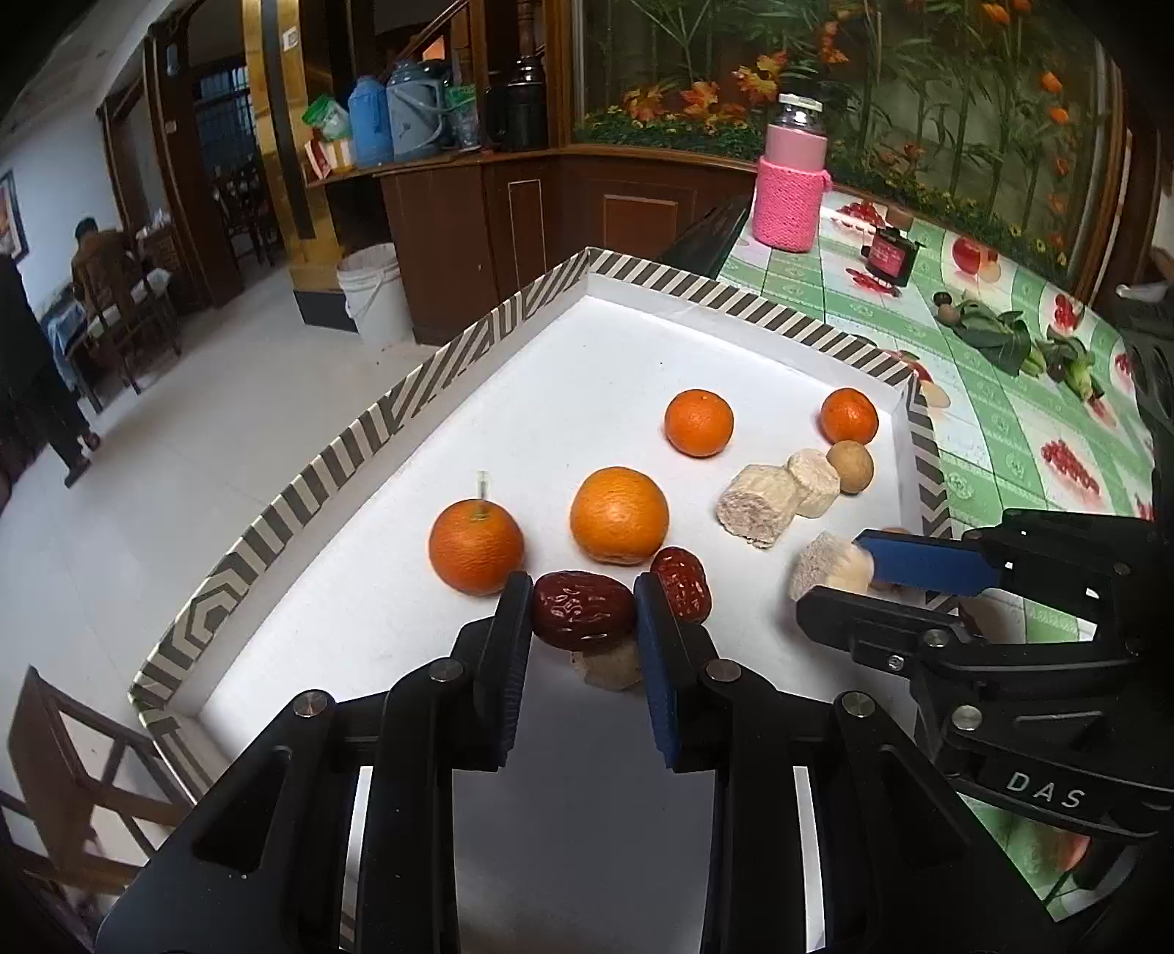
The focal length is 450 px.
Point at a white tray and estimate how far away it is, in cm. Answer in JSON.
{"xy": [585, 842], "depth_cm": 9.9}
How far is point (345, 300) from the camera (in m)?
1.659
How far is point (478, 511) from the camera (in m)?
0.136
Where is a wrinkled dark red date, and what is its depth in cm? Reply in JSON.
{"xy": [577, 610], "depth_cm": 10.9}
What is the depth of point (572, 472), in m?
0.188
